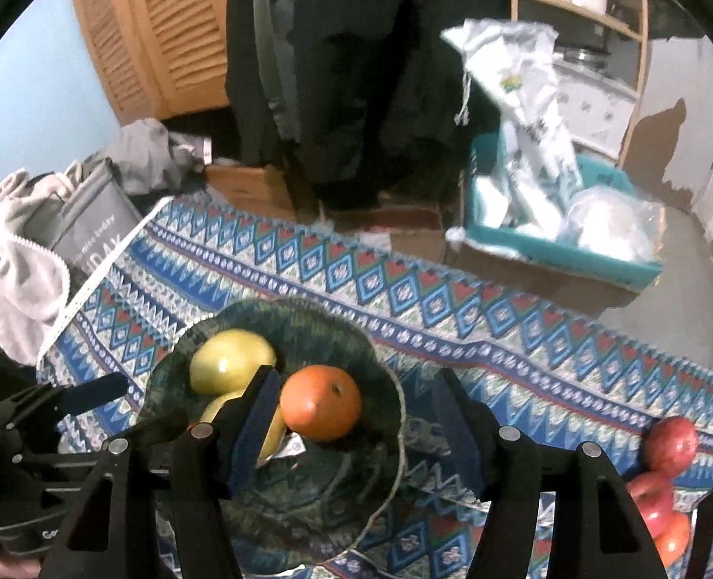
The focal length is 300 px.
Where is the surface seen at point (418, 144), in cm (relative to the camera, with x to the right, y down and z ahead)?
(11.2, -26.1, 49.2)

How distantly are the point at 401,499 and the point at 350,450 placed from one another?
61 mm

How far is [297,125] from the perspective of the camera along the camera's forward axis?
1.532ft

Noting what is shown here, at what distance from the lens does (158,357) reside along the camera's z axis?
30.5cm

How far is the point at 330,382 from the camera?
0.697 feet

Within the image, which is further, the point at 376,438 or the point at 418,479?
the point at 376,438

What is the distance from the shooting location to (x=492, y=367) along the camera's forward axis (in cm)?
22.5

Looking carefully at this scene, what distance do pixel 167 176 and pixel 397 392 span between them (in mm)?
802

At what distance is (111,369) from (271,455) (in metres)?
0.265

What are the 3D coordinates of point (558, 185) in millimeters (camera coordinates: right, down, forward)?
(302, -158, 360)

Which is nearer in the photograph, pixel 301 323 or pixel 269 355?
pixel 269 355

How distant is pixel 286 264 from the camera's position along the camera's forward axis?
0.343 meters

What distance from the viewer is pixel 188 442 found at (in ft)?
0.212

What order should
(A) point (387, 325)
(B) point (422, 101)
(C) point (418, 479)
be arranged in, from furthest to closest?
(B) point (422, 101), (A) point (387, 325), (C) point (418, 479)

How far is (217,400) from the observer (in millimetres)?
214

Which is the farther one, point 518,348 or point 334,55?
point 334,55

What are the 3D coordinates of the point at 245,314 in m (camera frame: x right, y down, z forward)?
(-0.110, 0.025, 0.286)

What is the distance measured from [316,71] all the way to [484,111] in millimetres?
278

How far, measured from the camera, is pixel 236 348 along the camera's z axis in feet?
0.780

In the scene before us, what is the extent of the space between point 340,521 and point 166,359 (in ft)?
0.721

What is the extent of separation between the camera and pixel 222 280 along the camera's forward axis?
35.4cm

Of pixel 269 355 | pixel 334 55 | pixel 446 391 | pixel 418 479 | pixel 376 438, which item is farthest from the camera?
pixel 334 55

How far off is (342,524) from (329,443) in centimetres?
7.4
